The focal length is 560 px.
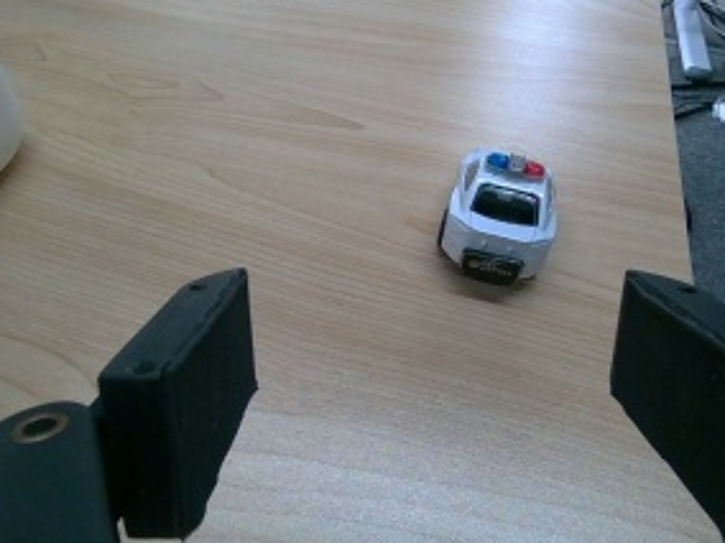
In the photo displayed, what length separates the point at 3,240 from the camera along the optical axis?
218 mm

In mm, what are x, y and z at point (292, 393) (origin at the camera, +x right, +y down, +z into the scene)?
(-23, 40, 182)

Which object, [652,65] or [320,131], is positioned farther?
[652,65]

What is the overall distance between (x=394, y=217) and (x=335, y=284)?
42 millimetres

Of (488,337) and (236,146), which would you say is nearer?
(488,337)

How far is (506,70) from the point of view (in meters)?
0.303

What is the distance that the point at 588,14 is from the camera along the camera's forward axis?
34.8 centimetres

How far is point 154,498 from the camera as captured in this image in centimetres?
7.1

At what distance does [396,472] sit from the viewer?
16.7cm

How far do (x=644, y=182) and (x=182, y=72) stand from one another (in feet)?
0.771

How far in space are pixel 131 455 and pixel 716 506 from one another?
3.03 inches

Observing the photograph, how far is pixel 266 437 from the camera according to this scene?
17.2 centimetres

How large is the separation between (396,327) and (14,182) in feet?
0.567

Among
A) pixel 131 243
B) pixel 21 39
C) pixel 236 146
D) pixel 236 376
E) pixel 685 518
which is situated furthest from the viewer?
pixel 21 39

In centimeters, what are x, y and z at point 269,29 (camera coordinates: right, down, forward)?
(-5.3, -13.9, 31.9)

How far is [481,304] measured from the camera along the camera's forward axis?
8.10 inches

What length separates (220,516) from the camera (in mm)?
158

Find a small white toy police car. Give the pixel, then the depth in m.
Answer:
[499,215], 0.199 m
